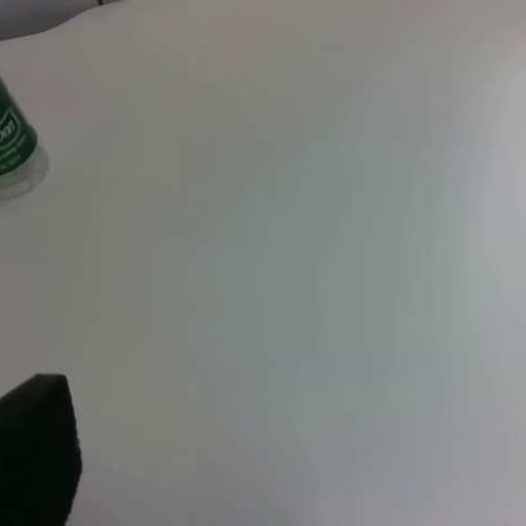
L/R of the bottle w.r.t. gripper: left
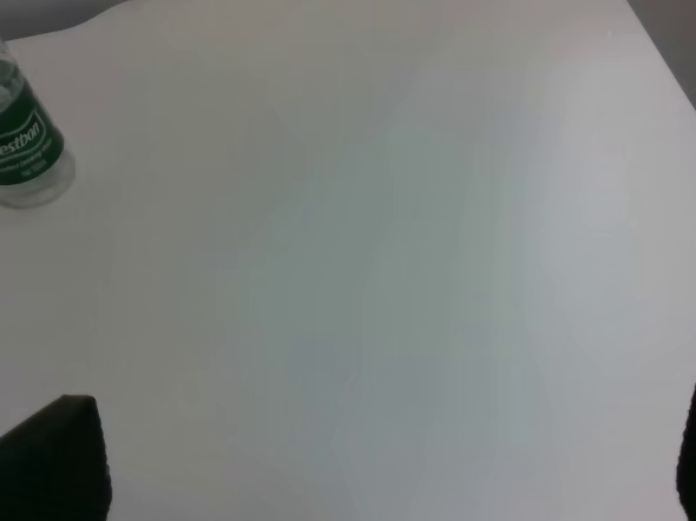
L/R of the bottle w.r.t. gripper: left
